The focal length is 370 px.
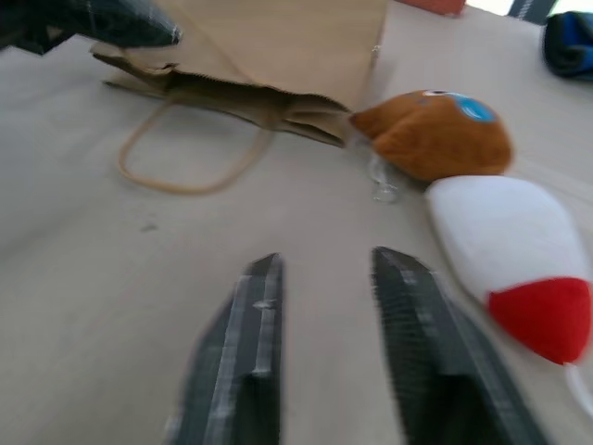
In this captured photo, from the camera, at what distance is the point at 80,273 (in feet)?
0.581

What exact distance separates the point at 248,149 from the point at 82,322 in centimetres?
15.2

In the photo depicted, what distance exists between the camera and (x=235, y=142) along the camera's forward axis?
265mm

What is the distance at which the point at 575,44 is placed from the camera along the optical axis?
1.321 feet

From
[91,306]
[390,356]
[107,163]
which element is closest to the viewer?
[390,356]

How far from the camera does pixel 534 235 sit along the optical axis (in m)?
0.177

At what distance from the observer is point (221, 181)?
23.6 cm

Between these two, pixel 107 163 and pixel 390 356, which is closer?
pixel 390 356

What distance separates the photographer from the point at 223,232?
20.7cm

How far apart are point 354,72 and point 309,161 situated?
86 millimetres

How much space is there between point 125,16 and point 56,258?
5.07 inches

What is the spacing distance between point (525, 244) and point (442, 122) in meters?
0.085

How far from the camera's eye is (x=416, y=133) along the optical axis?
0.721ft

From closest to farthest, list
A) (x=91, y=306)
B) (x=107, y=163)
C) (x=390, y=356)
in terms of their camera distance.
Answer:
(x=390, y=356) → (x=91, y=306) → (x=107, y=163)

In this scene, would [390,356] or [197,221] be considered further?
[197,221]

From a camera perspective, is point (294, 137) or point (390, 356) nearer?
point (390, 356)

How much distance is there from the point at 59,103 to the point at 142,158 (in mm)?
91

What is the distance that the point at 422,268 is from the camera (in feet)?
0.266

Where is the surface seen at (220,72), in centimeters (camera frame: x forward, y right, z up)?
(26.7, -5.1, 11.0)

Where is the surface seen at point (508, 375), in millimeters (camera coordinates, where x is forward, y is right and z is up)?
(61, 36, -26)

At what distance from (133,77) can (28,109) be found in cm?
8.1

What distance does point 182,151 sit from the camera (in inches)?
9.85

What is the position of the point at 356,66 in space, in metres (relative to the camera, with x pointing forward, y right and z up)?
(0.292, 0.052, 0.125)
